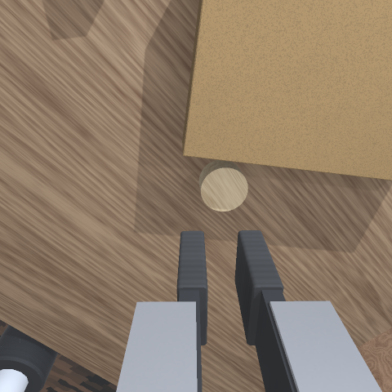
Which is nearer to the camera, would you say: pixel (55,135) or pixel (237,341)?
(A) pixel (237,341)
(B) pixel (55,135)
(B)
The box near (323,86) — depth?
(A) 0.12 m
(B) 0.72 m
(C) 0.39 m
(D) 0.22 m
(D)
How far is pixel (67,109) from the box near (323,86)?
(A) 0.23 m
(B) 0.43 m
(A)
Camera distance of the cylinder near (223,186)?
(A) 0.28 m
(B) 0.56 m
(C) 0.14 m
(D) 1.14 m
(A)
